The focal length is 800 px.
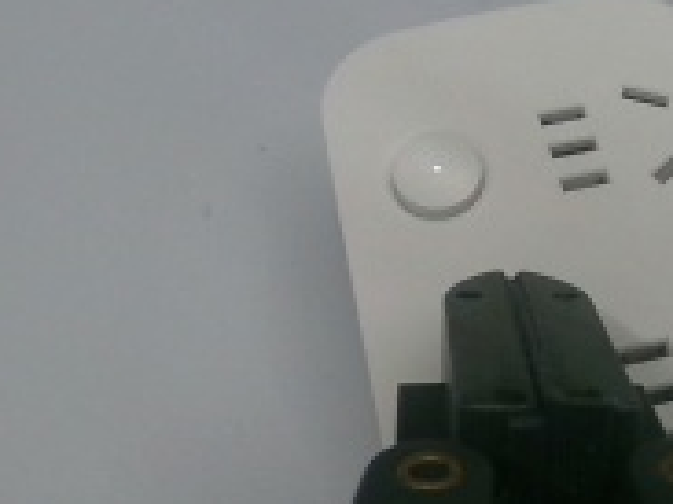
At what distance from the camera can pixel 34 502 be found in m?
0.14

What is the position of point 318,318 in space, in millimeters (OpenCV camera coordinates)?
(-3, 13, 152)

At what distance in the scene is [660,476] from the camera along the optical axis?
0.201 feet

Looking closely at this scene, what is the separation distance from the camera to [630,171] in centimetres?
12.1

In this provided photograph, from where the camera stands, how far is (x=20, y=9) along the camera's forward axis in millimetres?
198

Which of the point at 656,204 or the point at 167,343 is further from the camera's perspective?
the point at 167,343

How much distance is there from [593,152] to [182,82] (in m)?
0.10

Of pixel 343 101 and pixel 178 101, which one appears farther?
pixel 178 101

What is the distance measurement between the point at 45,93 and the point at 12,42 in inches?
0.72

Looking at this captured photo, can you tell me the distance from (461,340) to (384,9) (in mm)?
122

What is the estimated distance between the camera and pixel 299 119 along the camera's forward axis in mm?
173

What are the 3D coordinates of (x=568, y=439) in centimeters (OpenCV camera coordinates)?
(2.0, 1.6, 6.6)

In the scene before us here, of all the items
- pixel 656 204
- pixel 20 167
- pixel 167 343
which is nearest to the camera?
pixel 656 204

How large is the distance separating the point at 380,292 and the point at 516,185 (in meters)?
0.03

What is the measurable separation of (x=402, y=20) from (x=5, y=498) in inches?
4.95

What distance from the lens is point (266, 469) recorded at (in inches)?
5.50

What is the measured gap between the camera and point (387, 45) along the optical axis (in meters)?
0.14

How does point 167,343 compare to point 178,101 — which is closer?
point 167,343

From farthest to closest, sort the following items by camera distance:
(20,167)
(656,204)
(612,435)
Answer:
(20,167)
(656,204)
(612,435)

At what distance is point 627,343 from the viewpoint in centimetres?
10.8

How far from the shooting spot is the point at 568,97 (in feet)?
0.42

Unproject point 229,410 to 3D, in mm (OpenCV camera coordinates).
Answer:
(-19, 29, 146)

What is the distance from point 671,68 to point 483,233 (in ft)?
0.14
